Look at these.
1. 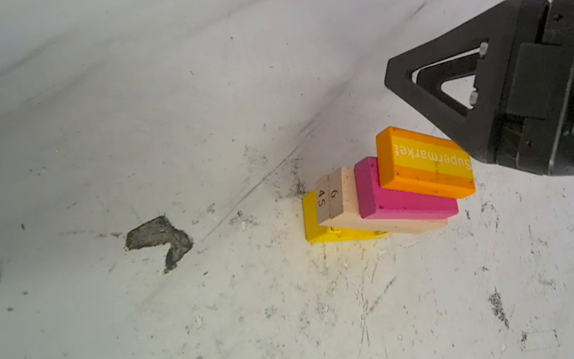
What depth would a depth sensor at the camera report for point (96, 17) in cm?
26.1 cm.
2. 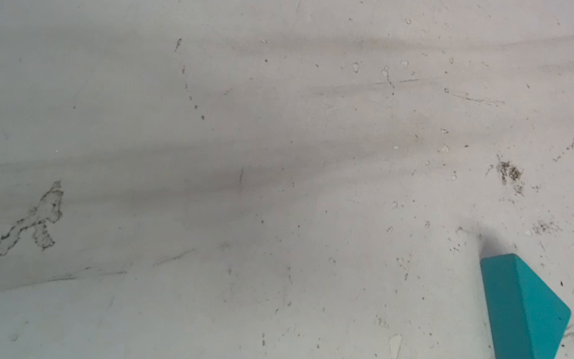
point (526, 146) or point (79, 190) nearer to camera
Point (79, 190).
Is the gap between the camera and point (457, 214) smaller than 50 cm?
Yes.
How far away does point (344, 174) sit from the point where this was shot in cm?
22.3 cm.
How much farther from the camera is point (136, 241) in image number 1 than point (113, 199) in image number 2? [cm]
3.4 cm.
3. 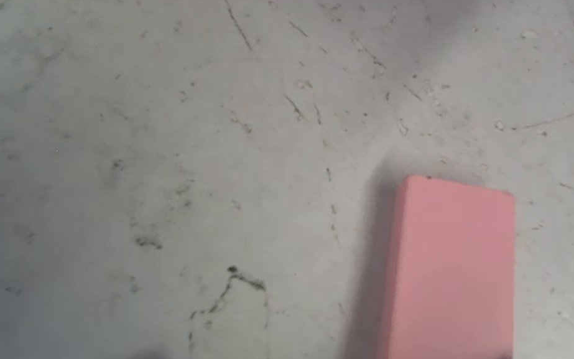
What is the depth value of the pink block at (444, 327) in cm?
9.5 cm.
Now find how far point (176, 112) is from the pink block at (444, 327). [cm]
9.1 cm.
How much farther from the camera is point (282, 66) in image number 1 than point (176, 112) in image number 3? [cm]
17.6 cm.
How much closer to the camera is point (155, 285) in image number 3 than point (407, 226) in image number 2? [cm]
10.6 cm.
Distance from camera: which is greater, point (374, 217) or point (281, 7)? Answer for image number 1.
Point (281, 7).
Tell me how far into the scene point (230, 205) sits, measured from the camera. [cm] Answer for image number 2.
20.8 cm.
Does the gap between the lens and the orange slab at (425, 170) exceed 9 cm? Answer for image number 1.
Yes.
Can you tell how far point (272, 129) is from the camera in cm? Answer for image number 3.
12.6 cm.
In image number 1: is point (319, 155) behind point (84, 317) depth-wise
Yes.
